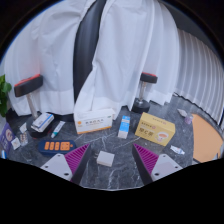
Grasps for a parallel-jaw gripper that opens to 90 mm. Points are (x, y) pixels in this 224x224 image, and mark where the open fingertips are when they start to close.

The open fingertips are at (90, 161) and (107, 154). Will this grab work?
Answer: No

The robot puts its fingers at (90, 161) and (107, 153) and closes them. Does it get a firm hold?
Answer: No

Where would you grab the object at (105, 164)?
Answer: [[95, 156], [115, 162]]

